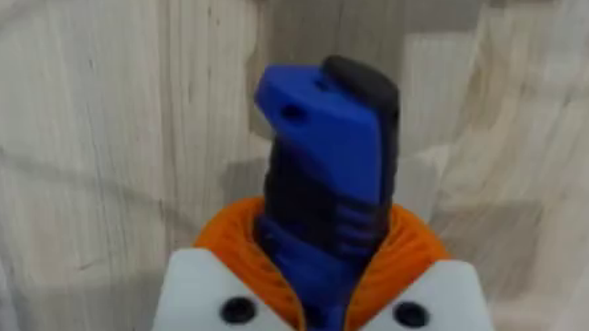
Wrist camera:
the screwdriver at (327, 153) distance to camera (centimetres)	15.5
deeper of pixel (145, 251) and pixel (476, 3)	pixel (145, 251)
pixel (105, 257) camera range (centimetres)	26.8
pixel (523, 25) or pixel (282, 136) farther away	pixel (523, 25)
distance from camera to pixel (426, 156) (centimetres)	23.7
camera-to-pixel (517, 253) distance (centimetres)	26.2
